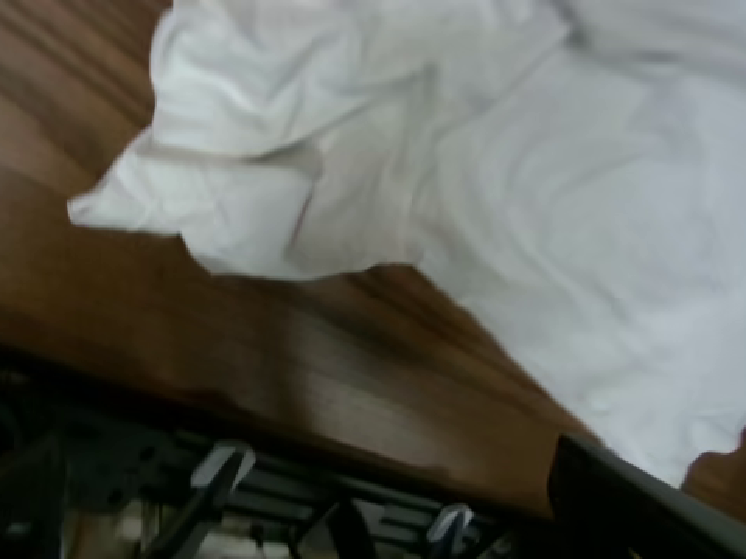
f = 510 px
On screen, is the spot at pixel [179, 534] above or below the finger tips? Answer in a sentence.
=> In the image, the spot at pixel [179, 534] is below the finger tips.
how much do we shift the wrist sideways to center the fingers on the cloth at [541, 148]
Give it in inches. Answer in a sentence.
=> The left-right offset of the cloth at [541, 148] with respect to the end effector is 4.8 in to the right.
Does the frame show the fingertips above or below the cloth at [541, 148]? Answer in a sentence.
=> In the frame, the fingertips are below the cloth at [541, 148].
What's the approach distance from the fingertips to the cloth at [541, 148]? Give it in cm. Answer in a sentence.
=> The axial distance from the jaws to the cloth at [541, 148] is 20.3 cm.
